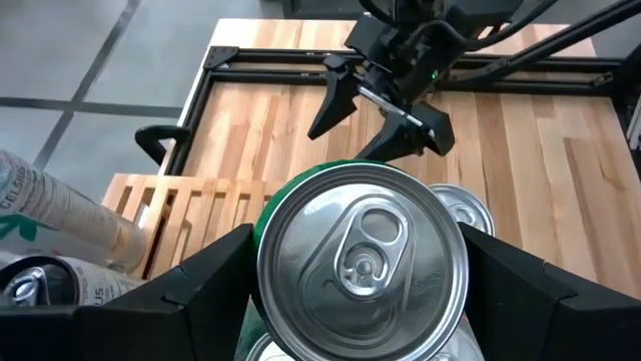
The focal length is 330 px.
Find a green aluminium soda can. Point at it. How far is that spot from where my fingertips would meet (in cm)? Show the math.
Where the fingertips would meet: pixel (352, 240), depth: about 11.0 cm
Green aluminium soda can: pixel (362, 264), depth: about 9.0 cm
Forward = object depth - fingertip depth = 9.0 - 11.0 = -2.0 cm
Right of the fingertips: about 0.1 cm
Down from the fingertips: about 0.3 cm
Distance = sqrt(forward^2 + right^2 + down^2) = sqrt((-2.0)^2 + 0.1^2 + 0.3^2) = 2.0 cm
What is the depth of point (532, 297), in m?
0.067
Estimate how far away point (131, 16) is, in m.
2.149
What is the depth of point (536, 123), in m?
0.546
